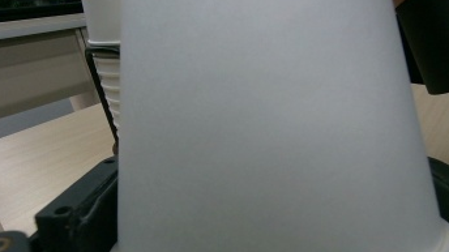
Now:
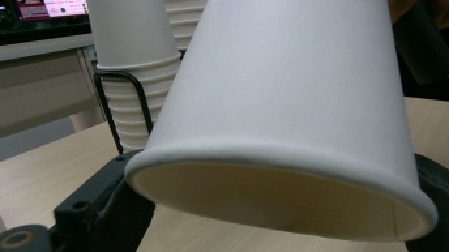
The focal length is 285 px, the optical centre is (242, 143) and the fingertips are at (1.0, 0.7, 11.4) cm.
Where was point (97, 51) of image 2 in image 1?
[88, 26]
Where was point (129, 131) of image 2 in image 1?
[122, 110]
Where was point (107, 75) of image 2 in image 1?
[98, 50]
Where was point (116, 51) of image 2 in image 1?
[109, 25]
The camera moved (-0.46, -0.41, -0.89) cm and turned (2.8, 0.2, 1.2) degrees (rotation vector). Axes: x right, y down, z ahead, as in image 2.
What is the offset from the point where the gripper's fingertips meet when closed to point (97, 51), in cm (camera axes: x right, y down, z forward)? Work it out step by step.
Same point in image 1: (88, 26)
Lens distortion: small
Without the rotation = (88, 26) rotated by (-2.8, -0.2, -1.2) degrees = (87, 45)
Shift in x = 87 - 97 = -10 px
Pixels from centre = 87 - 242 = -155 px
Depth = (focal length × move right - pixels from centre × move ahead) / shift = (285 × (-0.46) - (-155) × (-0.89)) / (-10) = (-131.1 - 137.95) / (-10) = -269.05 / (-10) = 26.9 cm
Right of the camera ≈ -13.9 cm
Down from the camera ≈ -8.7 cm
From the fingertips = (right, down, depth) - fingertips = (-13.9, -8.7, 26.9) - (1.0, 0.7, 11.4) = (-14.9, -9.4, 15.5) cm
Would the fingertips close on that exact spot? no
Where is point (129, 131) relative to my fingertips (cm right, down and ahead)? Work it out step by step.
Same point in image 1: (122, 110)
Lens distortion: small
Without the rotation = (122, 110) rotated by (-2.8, -0.2, -1.2) degrees = (121, 127)
Shift in x = 121 - 129 = -8 px, too small to triangulate
Depth by eye ≈ 29.4 cm
Right of the camera = (x - centre x) × depth / focal length = (129 - 242) × 29.4 / 285 = -11.7 cm
Down from the camera = (y - centre y) × depth / focal length = (131 - 143) × 29.4 / 285 = -1.2 cm
From the fingertips = (right, down, depth) - fingertips = (-11.7, -1.2, 29.4) - (1.0, 0.7, 11.4) = (-12.7, -1.9, 18.0) cm
Would the fingertips close on that exact spot? no
